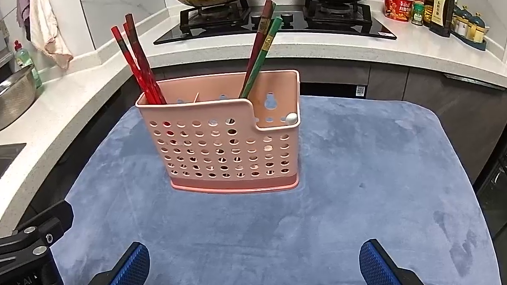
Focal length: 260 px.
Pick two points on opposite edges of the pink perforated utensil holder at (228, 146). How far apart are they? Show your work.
True size ≈ 15.8 cm
Opposite edges: (217, 74), (224, 193)
Size in the image = sqrt((224 - 217)^2 + (193 - 74)^2) = 119 px
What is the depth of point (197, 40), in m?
0.691
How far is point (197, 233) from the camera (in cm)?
31.8
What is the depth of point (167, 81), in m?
0.305
